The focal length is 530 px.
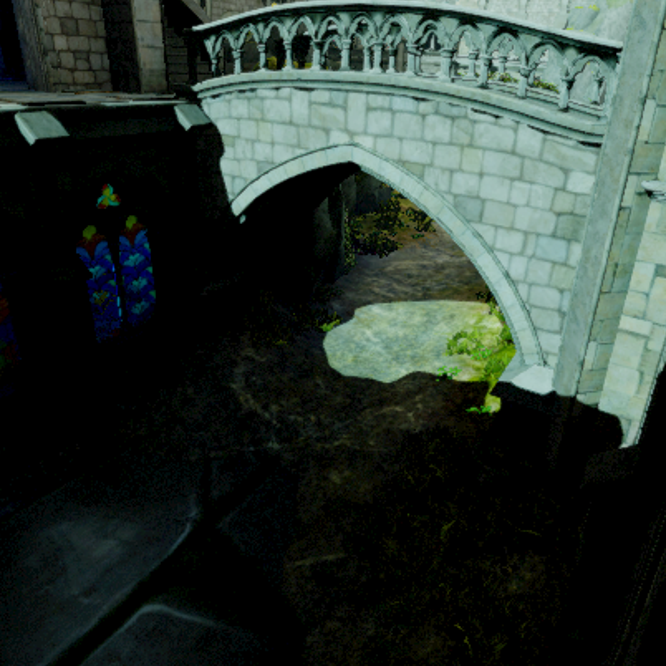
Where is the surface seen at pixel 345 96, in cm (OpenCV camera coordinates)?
(26, -445, 956)

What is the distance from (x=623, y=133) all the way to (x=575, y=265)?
231cm

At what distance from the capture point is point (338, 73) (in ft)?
30.4

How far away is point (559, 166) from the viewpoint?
26.1 ft

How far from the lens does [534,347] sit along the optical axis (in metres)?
9.40

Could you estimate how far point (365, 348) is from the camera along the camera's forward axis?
14.4m

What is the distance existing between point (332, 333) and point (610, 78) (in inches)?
375

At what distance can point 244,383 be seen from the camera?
1242 centimetres

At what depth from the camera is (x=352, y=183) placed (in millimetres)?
18802

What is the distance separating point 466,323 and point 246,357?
611 cm

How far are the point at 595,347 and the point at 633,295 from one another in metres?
1.00

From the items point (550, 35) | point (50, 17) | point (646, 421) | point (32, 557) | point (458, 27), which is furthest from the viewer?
point (50, 17)

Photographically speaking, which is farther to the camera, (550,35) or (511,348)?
(511,348)

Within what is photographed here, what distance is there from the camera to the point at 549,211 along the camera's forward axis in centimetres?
832

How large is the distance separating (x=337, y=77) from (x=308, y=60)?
10566 millimetres

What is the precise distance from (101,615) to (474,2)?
156ft

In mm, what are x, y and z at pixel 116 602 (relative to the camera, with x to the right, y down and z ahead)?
(-3111, 3883, 8469)

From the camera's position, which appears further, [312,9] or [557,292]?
[312,9]

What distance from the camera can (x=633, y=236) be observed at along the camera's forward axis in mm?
7435

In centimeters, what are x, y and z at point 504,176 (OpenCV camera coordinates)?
(291, -265, 851)

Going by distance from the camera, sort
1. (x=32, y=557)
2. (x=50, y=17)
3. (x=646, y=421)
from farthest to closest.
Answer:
(x=50, y=17) > (x=32, y=557) > (x=646, y=421)

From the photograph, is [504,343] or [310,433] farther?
[504,343]

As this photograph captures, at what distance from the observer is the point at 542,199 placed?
8303 mm
